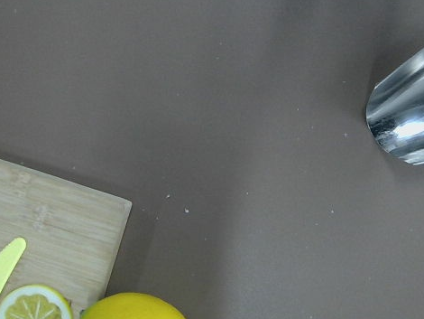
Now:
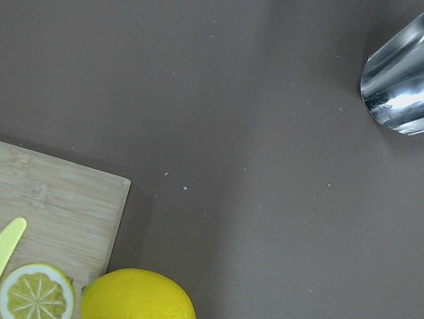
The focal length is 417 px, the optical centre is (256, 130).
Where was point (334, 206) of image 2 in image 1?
[336, 233]
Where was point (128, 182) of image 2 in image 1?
[129, 204]
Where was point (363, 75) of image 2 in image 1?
[369, 102]
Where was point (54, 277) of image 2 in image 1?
[53, 299]
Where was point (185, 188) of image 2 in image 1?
[186, 211]
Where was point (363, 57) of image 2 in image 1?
[369, 84]
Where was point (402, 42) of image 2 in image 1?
[411, 70]
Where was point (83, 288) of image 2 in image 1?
[82, 312]
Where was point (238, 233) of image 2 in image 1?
[239, 258]
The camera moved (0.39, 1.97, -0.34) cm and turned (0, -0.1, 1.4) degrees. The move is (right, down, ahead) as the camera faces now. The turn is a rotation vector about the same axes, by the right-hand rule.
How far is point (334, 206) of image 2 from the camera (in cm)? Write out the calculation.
In image 1: (336, 233)
Lens distortion: small
With the camera's turn undone = (336, 233) rotated by (0, 0.1, -1.4) degrees = (339, 231)
Disparity in y = 231 − 206 = 25 px
Pixels from centre = 231 − 130 = 101 px
Depth = (focal length × move down − pixels from centre × move ahead) / disparity = (417 × 1.97 − 101 × (-0.34)) / 25 = (821.49 − (-34.34)) / 25 = 855.83 / 25 = 34.2 cm
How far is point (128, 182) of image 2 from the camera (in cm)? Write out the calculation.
In image 1: (129, 204)
Lens distortion: small
With the camera's turn undone = (129, 204) rotated by (0, 0.1, -1.4) degrees = (132, 207)
Disparity in y = 207 − 182 = 25 px
Pixels from centre = 207 − 130 = 77 px
Depth = (focal length × move down − pixels from centre × move ahead) / disparity = (417 × 1.97 − 77 × (-0.34)) / 25 = (821.49 − (-26.18)) / 25 = 847.67 / 25 = 33.9 cm
